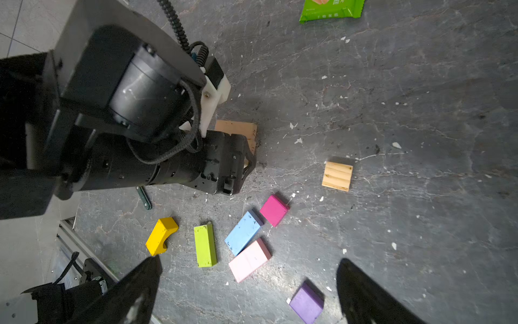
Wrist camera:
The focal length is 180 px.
**Question:** If the column index for the small tan cube at (337, 172) were accidentally copied from the yellow block at (166, 226), would it be too large or too small, with columns numbered left to right?
**Answer:** too small

**Question:** In a mirror-image copy of this picture, where would the yellow block at (166, 226) be relative to the light blue block at (249, 225): right or left?
**Answer:** right

**Question:** If the photo is cropped starting at the upper edge, would the light blue block at (249, 225) be removed before the small tan cube at (337, 172)?
**Answer:** no

**Question:** If someone said the purple block at (306, 303) is nearer the camera than the yellow block at (166, 226), would they be wrong or right?
**Answer:** right

**Question:** If this photo were printed on thin paper and viewed through the back against a light, would the pink block at (254, 255) appear to the right or left of the small tan cube at (337, 172)?
**Answer:** right

**Question:** Cutting away the image from the top down, is the light blue block at (249, 225) gone before the small tan cube at (337, 172)?
**Answer:** no

